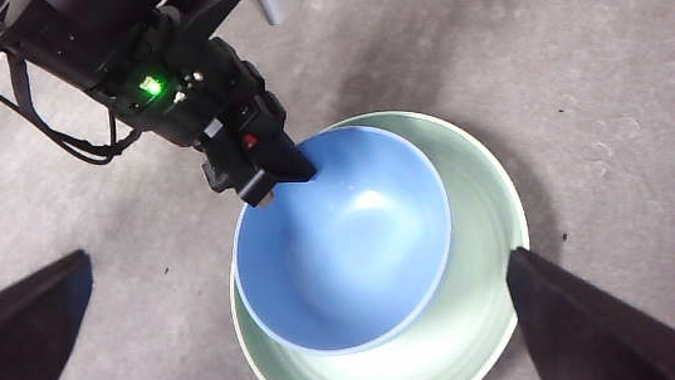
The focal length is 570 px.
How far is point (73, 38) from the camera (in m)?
0.261
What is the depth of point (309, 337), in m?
0.324
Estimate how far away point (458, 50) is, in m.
0.419
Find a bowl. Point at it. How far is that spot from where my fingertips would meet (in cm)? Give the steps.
Where the fingertips would meet: at (303, 266), depth: about 12.3 cm
Bowl: at (341, 261), depth: about 37.3 cm
Forward = object depth - fingertip depth = 37.3 - 12.3 = 25.0 cm
Right of the fingertips: about 2.7 cm
Down from the fingertips: about 5.6 cm
Straight-line distance = sqrt(forward^2 + right^2 + down^2) = sqrt(25.0^2 + 2.7^2 + 5.6^2) = 25.8 cm
